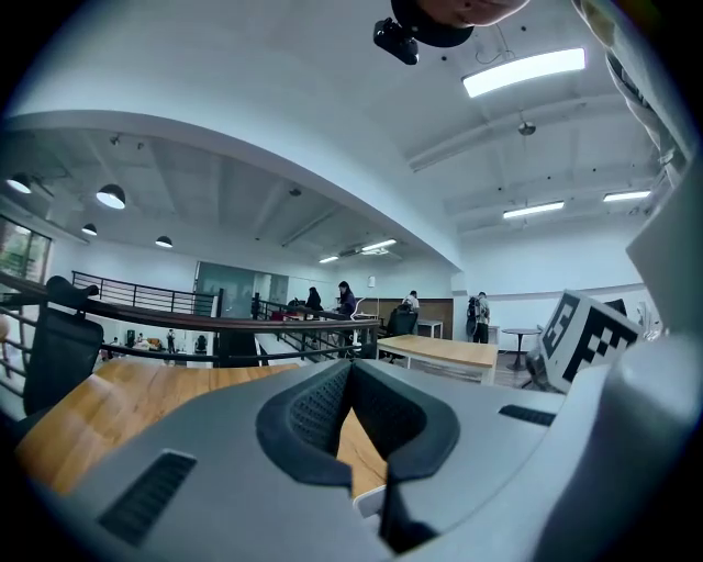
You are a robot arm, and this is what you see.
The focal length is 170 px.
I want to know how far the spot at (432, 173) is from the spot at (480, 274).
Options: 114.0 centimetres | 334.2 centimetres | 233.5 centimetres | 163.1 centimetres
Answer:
334.2 centimetres
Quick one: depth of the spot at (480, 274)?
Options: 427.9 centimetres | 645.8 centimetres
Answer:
427.9 centimetres
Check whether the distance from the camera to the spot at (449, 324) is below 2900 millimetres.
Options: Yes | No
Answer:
No
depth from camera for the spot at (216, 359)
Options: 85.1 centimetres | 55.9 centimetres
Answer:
85.1 centimetres
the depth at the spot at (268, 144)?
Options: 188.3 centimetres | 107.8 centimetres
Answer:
107.8 centimetres
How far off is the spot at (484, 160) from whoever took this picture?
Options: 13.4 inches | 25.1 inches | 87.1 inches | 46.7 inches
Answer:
87.1 inches
